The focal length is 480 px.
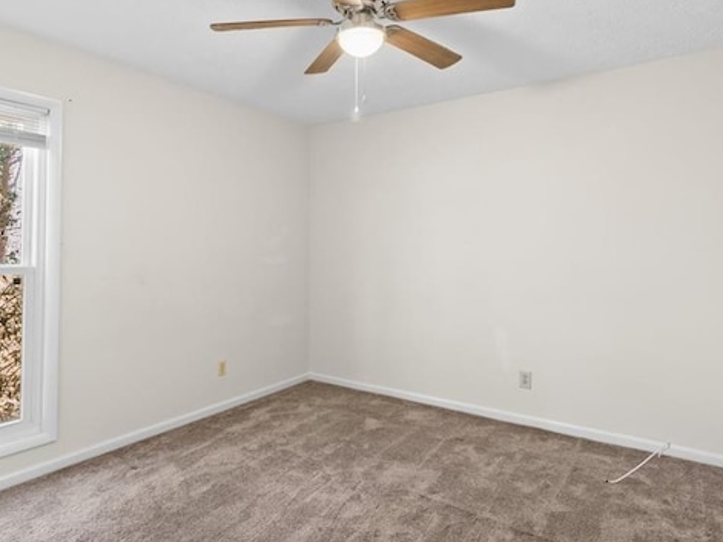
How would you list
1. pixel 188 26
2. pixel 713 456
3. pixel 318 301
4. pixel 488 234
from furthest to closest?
pixel 318 301
pixel 488 234
pixel 713 456
pixel 188 26

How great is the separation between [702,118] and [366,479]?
112 inches

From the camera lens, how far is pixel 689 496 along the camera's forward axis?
101 inches

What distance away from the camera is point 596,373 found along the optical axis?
10.8ft

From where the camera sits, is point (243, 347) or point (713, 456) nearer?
point (713, 456)

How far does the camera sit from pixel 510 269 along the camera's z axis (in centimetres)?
357

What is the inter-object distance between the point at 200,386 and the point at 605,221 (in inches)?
121

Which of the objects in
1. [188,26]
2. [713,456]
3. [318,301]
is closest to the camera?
[188,26]

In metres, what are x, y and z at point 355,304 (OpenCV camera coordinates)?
(-0.06, 0.30, 4.33)

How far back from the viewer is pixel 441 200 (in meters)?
3.85

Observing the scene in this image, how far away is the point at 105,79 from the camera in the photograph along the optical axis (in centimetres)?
287

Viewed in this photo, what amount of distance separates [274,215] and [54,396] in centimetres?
215

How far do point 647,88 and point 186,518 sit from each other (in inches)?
140

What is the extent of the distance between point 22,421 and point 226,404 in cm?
141

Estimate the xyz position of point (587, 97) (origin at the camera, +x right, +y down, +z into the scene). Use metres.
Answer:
(1.50, -1.16, 3.22)

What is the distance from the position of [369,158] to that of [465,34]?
172 cm

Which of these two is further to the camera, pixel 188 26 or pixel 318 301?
pixel 318 301

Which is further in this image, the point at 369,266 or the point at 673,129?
the point at 369,266

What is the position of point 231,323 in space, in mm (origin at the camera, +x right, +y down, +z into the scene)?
(-1049, 415, 3806)

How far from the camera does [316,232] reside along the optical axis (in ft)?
14.9

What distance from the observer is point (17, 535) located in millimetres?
2104

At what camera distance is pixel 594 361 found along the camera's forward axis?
3.28 m

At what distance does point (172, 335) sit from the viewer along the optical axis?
11.0 ft
